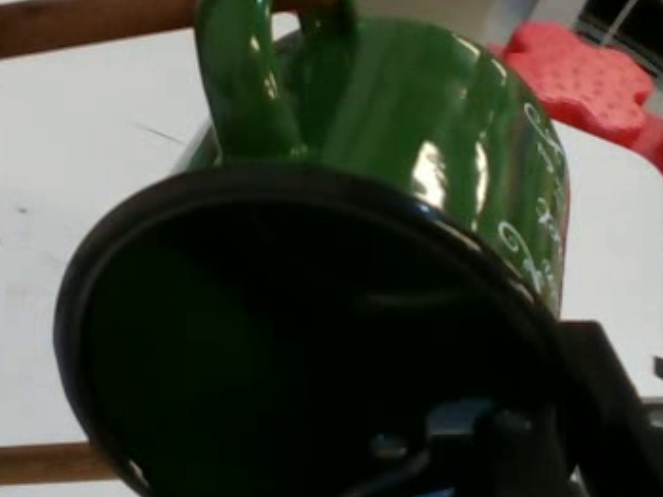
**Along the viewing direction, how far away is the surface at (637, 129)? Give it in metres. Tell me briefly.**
That's 0.873 m.

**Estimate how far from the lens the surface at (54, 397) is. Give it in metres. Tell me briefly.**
The surface at (54, 397) sits about 0.487 m away.

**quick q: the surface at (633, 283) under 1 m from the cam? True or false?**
True

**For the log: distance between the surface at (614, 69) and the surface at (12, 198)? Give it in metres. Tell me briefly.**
Somewhere around 0.535 m.

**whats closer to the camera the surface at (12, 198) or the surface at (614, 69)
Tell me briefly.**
It's the surface at (12, 198).

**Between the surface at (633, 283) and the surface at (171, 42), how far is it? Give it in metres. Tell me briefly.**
~0.307 m

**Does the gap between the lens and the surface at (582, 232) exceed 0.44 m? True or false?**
True

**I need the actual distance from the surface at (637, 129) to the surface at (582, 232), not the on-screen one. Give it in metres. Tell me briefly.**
The distance is about 0.228 m.

